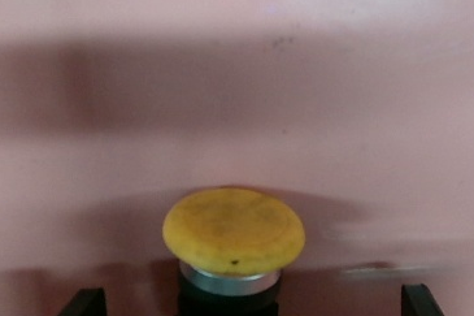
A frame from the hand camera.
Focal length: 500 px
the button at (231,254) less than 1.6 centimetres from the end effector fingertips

no

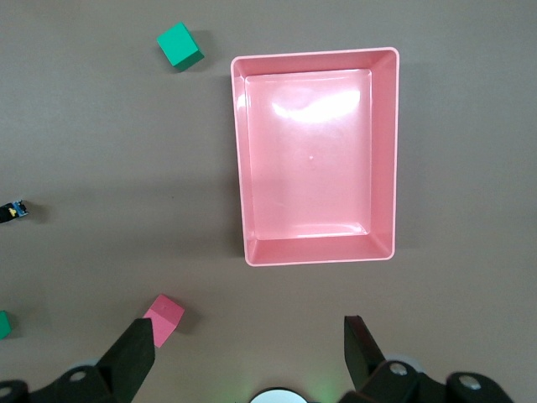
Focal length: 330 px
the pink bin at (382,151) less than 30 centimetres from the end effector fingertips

no

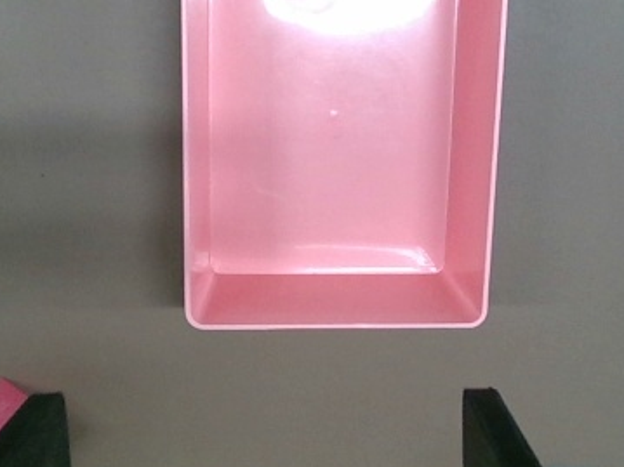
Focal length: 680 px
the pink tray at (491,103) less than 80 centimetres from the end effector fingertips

yes

